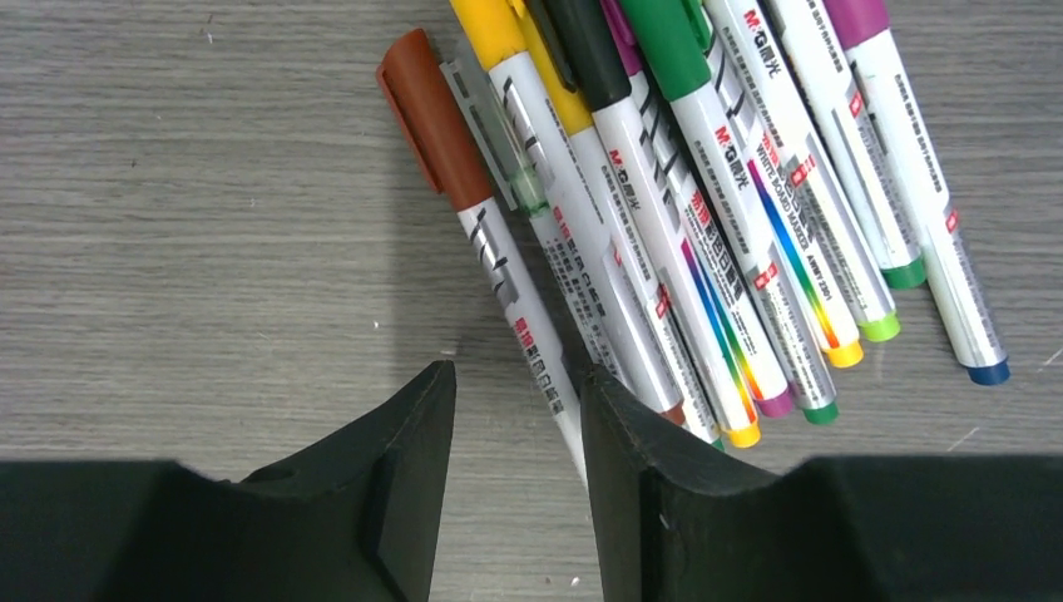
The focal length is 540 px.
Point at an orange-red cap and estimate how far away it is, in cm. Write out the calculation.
Position in the image: (411, 80)
Opposite edges: (395, 43), (472, 206)
Apparent size = √((472 − 395)² + (206 − 43)²) = 180 px
True size ≈ 4.0 cm
Distance from the camera = focal length × true size ÷ apparent size = 540 × 4.0 ÷ 180 = 12.0 cm
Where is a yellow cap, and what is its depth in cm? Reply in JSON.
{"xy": [485, 36], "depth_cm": 11.4}
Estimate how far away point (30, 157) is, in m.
0.141
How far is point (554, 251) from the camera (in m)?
0.137
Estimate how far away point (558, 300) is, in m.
0.150
